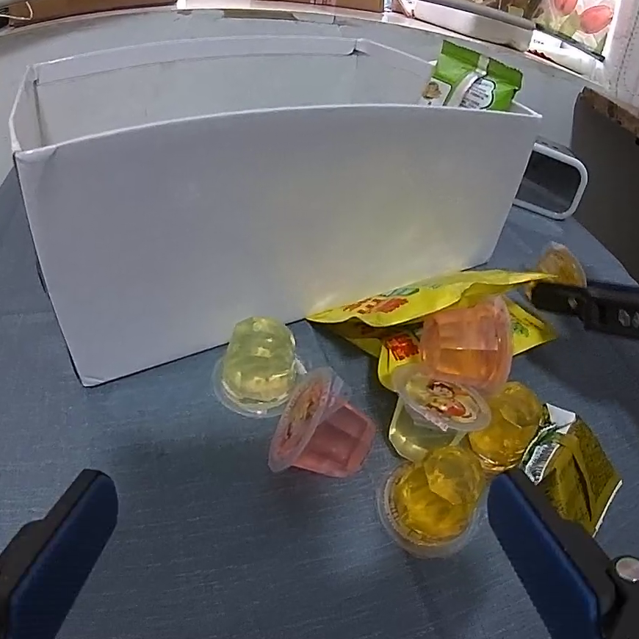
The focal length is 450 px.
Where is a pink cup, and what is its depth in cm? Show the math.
Location: (323, 435)
Opposite edges: (284, 412), (368, 451)
Apparent size = √((368 - 284)² + (451 - 412)²) = 93 px
Physical size ≈ 3.8 cm
Distance from the camera = focal length × physical size / apparent size = 450 × 3.8 / 93 = 18.4 cm
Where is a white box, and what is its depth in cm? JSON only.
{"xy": [295, 183], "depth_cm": 18.1}
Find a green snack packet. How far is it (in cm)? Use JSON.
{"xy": [470, 81], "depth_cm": 25.4}
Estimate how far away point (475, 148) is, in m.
0.22
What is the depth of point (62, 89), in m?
0.25
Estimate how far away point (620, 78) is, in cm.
58.1
